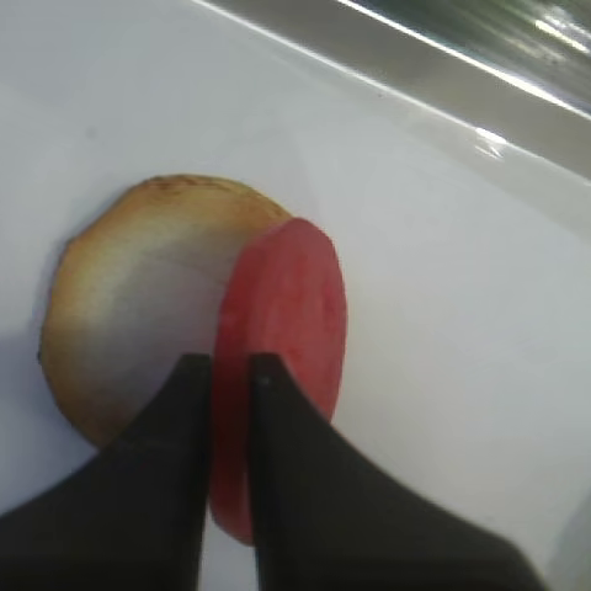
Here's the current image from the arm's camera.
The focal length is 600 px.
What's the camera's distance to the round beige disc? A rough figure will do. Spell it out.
one hundred seventy-eight millimetres
